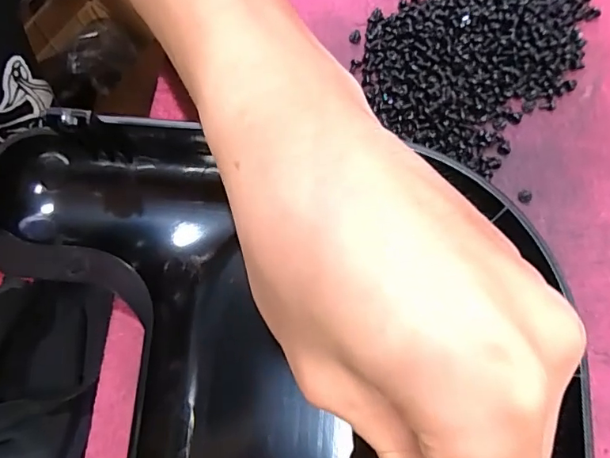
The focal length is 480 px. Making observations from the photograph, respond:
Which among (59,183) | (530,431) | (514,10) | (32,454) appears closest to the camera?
(530,431)

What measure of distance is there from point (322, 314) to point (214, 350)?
0.097 meters

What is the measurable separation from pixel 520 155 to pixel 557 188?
20mm

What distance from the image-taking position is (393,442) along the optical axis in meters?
0.134

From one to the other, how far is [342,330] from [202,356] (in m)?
0.103

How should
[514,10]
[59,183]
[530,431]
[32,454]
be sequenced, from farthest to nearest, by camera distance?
[32,454]
[514,10]
[59,183]
[530,431]

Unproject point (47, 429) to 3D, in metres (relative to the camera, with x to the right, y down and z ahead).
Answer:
(-0.179, 0.138, 0.347)

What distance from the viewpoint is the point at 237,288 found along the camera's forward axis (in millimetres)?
197

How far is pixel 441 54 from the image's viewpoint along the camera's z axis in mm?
202

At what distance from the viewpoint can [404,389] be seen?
0.330 ft

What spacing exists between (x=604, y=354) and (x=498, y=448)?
0.435 ft

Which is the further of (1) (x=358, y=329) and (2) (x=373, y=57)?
(2) (x=373, y=57)

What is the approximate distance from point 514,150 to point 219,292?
14.1 cm

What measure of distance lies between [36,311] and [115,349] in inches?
7.41

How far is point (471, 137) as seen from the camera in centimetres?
20.7

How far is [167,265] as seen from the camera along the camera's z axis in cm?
19.3

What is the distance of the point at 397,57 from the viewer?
0.209 meters

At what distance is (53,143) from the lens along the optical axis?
0.606ft

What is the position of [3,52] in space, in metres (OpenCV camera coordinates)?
(-0.156, -0.091, 0.239)

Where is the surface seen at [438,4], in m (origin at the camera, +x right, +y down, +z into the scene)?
(0.060, -0.101, 0.209)

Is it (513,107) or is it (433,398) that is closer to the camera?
(433,398)

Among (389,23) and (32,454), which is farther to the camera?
(32,454)

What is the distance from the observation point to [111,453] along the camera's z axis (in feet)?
0.615
